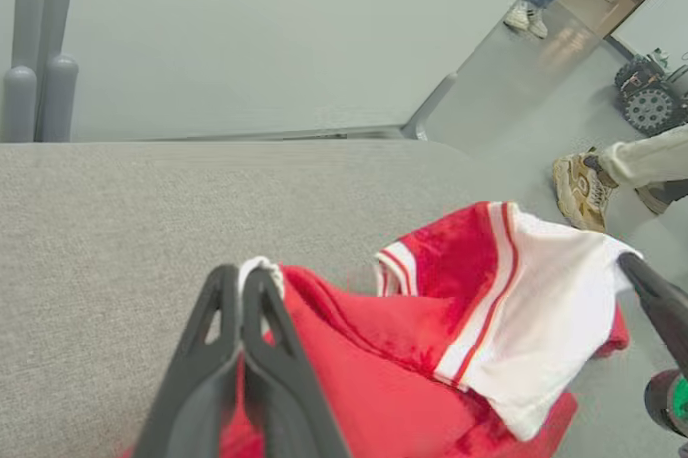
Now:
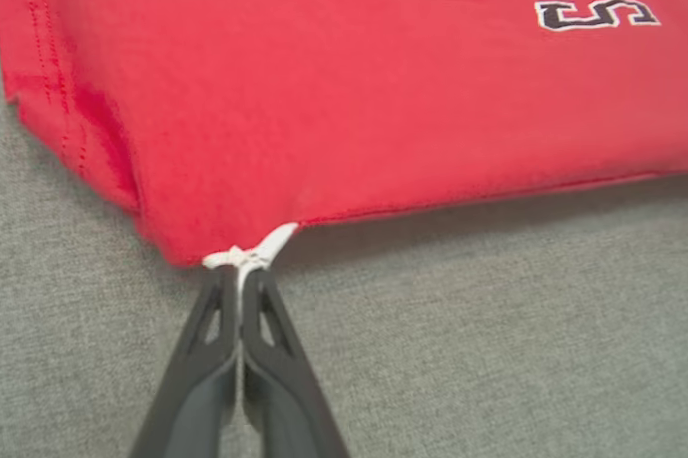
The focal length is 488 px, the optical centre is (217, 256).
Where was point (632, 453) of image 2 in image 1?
out of view
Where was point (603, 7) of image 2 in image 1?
hidden
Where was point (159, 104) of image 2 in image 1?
out of view
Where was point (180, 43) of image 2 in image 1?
out of view
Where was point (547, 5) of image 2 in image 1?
out of view
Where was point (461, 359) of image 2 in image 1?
out of view
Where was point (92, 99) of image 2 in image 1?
out of view
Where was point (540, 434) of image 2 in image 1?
out of view
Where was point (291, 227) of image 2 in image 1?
out of view
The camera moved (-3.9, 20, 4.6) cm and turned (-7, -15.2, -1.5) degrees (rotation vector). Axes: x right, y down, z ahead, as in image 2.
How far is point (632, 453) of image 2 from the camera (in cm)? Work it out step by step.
Match in image 1: out of view, so can't triangulate
Depth ≈ 15.0 cm
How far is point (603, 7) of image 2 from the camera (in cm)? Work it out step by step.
Match in image 1: hidden, so can't triangulate
Depth ≈ 22.1 cm
